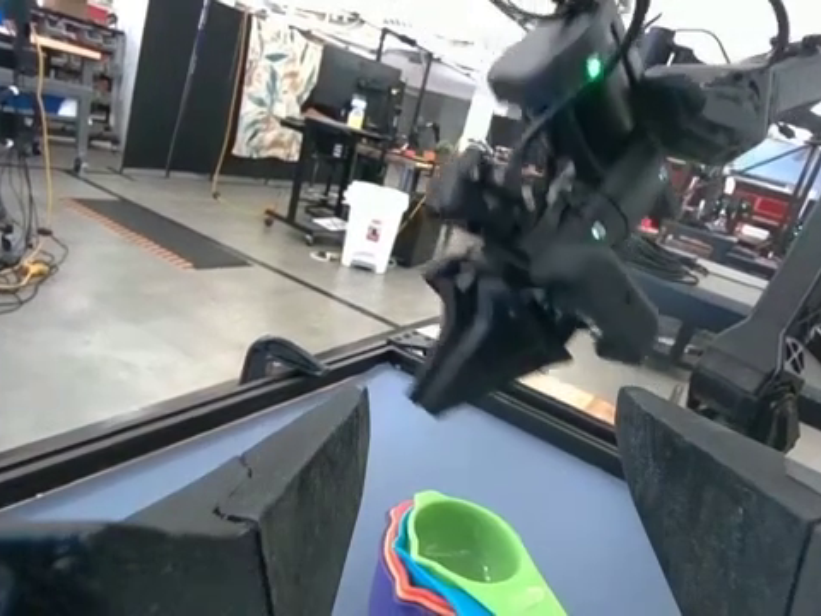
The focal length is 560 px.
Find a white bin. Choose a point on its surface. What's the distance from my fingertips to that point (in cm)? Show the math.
Where the fingertips would meet: at (495, 409), depth ~ 11.0 cm
White bin: at (377, 202), depth ~ 397.6 cm
Forward = object depth - fingertip depth = 397.6 - 11.0 = 386.6 cm
Right of the fingertips ~ -49.3 cm
Down from the fingertips ~ -80.7 cm
Total distance = sqrt(forward**2 + right**2 + down**2) = sqrt(386.6**2 + (-49.3)**2 + (-80.7)**2) = 398.0 cm
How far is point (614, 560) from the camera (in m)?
0.418
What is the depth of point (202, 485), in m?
0.066
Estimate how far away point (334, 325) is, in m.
3.018
